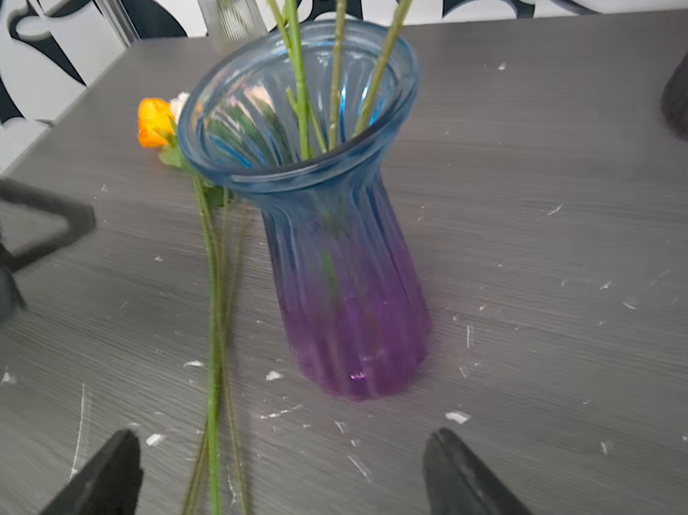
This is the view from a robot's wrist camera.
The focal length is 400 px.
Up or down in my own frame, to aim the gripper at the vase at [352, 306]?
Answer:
down
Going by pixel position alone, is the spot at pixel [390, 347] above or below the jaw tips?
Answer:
above
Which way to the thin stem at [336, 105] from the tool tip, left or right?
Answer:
right
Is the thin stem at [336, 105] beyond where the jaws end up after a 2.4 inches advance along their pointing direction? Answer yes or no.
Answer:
yes
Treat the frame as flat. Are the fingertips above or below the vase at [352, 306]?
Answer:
below
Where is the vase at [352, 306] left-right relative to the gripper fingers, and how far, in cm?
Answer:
3.8 to the right
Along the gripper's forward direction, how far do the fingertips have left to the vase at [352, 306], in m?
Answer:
0.113
